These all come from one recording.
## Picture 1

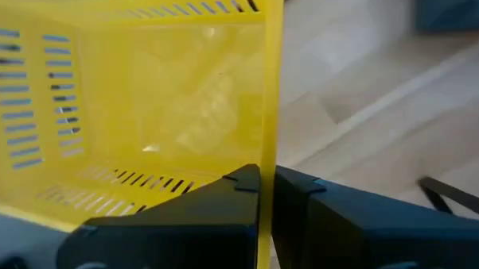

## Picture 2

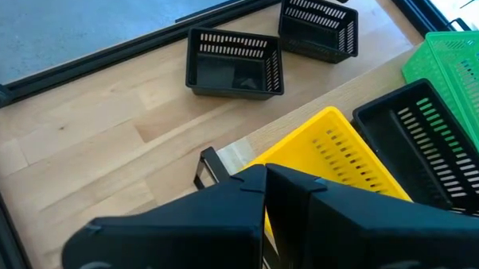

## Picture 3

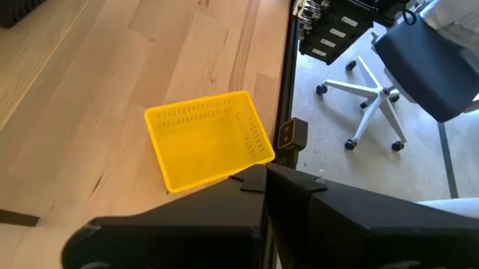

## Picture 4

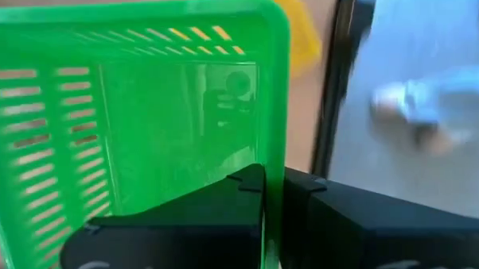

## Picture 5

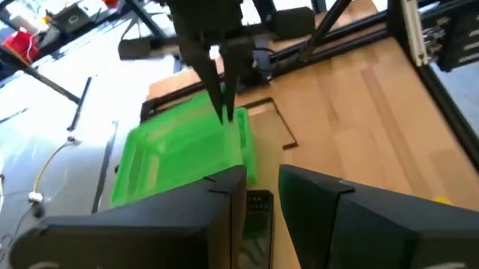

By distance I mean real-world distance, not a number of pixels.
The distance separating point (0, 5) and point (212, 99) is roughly 3732 mm.
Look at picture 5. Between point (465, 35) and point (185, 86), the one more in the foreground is point (465, 35).
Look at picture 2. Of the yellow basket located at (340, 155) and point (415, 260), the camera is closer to point (415, 260).
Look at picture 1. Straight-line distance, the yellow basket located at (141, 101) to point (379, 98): 228 mm.
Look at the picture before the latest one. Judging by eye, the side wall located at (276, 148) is 76 mm from the camera.
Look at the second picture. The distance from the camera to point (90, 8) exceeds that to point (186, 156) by 974 mm.
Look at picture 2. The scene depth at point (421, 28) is 615 mm.
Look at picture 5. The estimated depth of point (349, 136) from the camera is 542 mm.
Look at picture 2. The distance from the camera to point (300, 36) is 534 mm.
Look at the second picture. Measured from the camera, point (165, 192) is 381 mm away.
